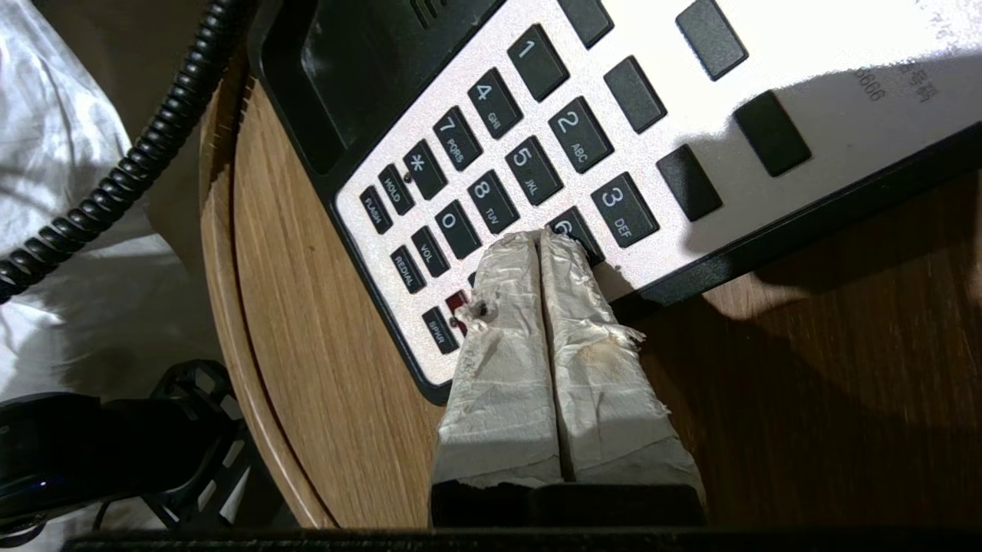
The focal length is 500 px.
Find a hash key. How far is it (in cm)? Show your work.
Pixel: (625, 213)
Edge pixels: (607, 182), (640, 239)
Size in pixels = √((640 - 607)² + (239 - 182)²) = 66 px
Real size ≈ 1.4 cm
Distance from the camera = focal length · real size / size in pixels = 500 · 1.4 / 66 = 10.6 cm
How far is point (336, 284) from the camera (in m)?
0.227
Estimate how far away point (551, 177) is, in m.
0.118
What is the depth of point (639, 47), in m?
0.100
